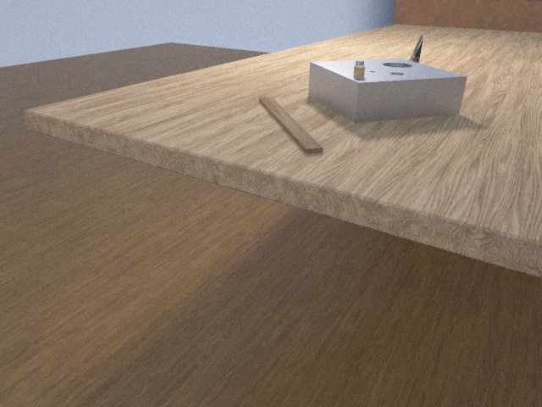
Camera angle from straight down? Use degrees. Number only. 63
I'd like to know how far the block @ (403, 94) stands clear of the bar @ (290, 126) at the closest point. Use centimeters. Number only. 7.0
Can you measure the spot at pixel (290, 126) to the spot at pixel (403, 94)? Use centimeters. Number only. 16.5
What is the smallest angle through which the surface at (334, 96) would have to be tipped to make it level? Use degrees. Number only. 90
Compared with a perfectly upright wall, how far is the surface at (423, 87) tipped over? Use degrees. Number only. 0
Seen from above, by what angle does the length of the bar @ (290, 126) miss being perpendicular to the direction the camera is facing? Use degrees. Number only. 76
